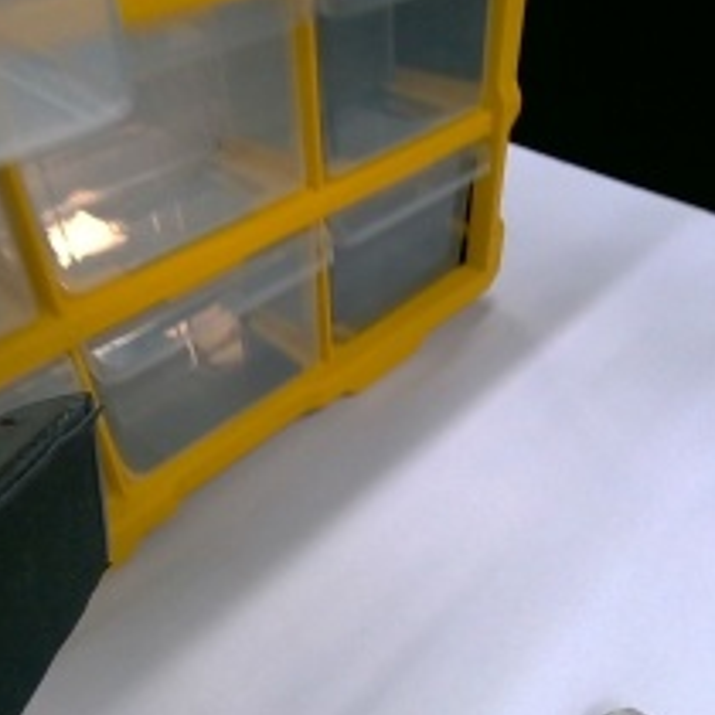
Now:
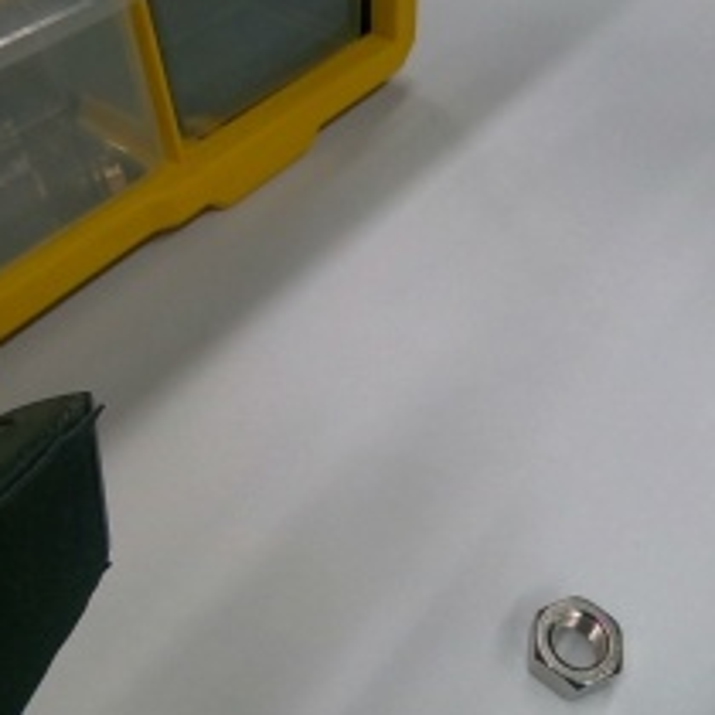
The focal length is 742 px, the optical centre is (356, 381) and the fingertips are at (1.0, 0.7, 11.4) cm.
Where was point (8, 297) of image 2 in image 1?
[205, 459]
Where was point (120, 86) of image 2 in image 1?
[297, 309]
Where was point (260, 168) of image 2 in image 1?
[382, 365]
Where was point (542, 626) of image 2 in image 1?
out of view
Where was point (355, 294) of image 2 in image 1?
[456, 468]
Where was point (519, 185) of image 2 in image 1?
[581, 387]
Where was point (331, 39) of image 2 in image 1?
[437, 268]
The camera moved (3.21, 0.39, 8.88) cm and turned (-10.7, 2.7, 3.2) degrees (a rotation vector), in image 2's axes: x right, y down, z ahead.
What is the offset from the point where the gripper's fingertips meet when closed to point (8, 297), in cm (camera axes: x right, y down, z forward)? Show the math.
Same point in image 1: (205, 459)
Lens distortion: small
With the camera's turn undone = (205, 459) rotated by (10.7, -2.7, -3.2) degrees = (169, 330)
Parallax in x = 169 - 8 = 161 px
Pixels from centre = 169 - 356 = -187 px
Depth = (focal length × move right - pixels from centre × move ahead) / parallax = (742 × 3.21 - (-187) × 8.88) / 161 = (2381.82 - (-1660.56)) / 161 = 4042.38 / 161 = 25.1 cm
Right of the camera = (x - centre x) × depth / focal length = (8 - 356) × 25.1 / 742 = -11.8 cm
Down from the camera = (y - centre y) × depth / focal length = (297 - 381) × 25.1 / 742 = -2.8 cm
From the fingertips = (right, down, depth) - fingertips = (-11.8, -2.8, 25.1) - (1.0, 0.7, 11.4) = (-12.8, -3.5, 13.7) cm
Is that point where the fingertips would close? no
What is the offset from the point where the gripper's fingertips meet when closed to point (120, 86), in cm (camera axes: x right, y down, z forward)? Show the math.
Same point in image 1: (297, 309)
Lens distortion: small
With the camera's turn undone = (297, 309) rotated by (10.7, -2.7, -3.2) degrees = (251, 169)
Parallax in x = 251 - 120 = 131 px
Pixels from centre = 251 - 356 = -105 px
Depth = (focal length × move right - pixels from centre × move ahead) / parallax = (742 × 3.21 - (-105) × 8.88) / 131 = (2381.82 - (-932.4)) / 131 = 3314.22 / 131 = 25.3 cm
Right of the camera = (x - centre x) × depth / focal length = (120 - 356) × 25.3 / 742 = -8.0 cm
Down from the camera = (y - centre y) × depth / focal length = (86 - 381) × 25.3 / 742 = -10.1 cm
From the fingertips = (right, down, depth) - fingertips = (-8.0, -10.1, 25.3) - (1.0, 0.7, 11.4) = (-9.0, -10.8, 13.9) cm
Is that point where the fingertips would close? no
